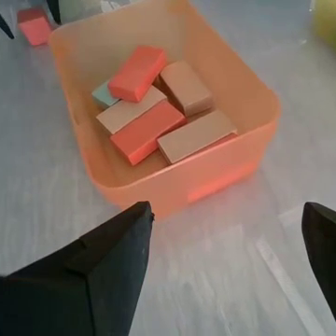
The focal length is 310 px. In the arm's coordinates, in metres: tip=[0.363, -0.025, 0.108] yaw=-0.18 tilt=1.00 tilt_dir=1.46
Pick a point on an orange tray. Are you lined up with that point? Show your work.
Orange tray: pixel (206, 160)
Where the gripper would land if it went straight down: (233, 295)
Offset right in the image ≈ -0.010 m
Offset up in the image ≈ 0.062 m
Image right, in the arm's axes = (cos(yaw), sin(yaw)) = (cos(-0.18), sin(-0.18)) = (0.984, -0.179)
Image up, in the arm's axes = (-sin(yaw), cos(yaw)) = (0.179, 0.984)
Move = offset right × image right + offset up × image up = -0.010 × (0.984, -0.179) + 0.062 × (0.179, 0.984) = (0.001, 0.063) m
New position = tip + move = (0.363, -0.025) + (0.001, 0.063) = (0.364, 0.038) m
Length of the move = √(0.001² + 0.063²) = 0.063 m
Lined up (within 0.02 m)? 0.063 ≥ 0.02, so no
